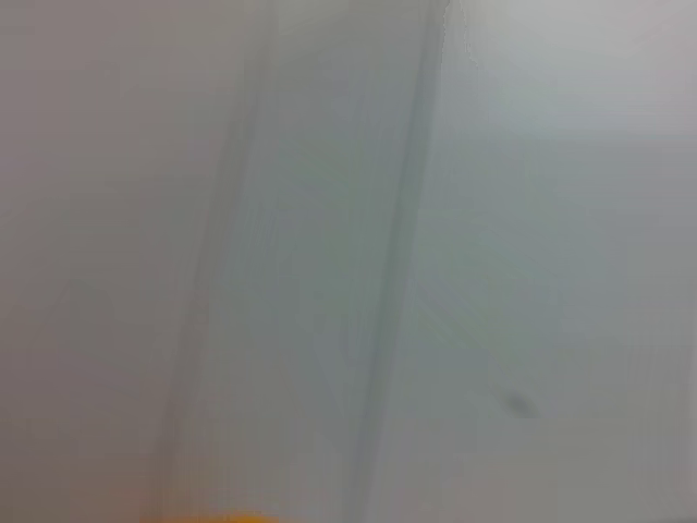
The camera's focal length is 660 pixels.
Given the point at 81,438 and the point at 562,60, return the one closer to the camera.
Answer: the point at 81,438
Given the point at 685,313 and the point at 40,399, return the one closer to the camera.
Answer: the point at 40,399
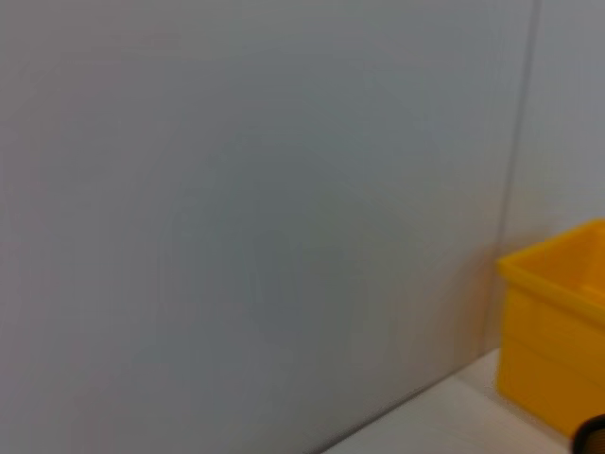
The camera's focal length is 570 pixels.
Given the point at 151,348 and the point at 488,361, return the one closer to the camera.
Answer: the point at 151,348
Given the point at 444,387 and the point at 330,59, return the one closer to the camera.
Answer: the point at 330,59
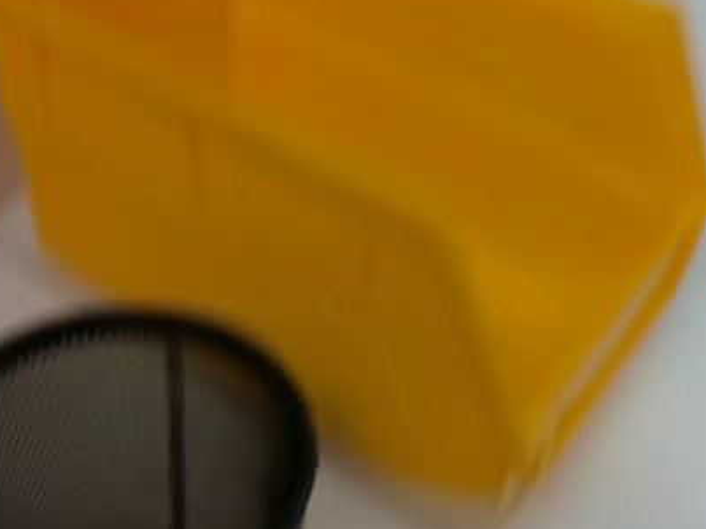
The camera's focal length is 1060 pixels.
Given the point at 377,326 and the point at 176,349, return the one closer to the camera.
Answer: the point at 176,349
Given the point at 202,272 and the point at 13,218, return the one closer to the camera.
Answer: the point at 202,272
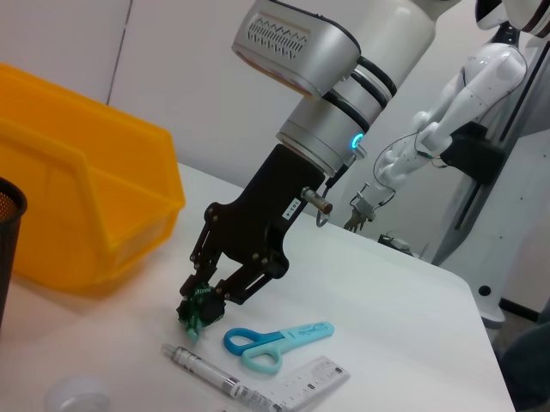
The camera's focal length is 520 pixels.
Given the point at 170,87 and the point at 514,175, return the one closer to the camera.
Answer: the point at 170,87
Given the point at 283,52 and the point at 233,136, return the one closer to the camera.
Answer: the point at 283,52
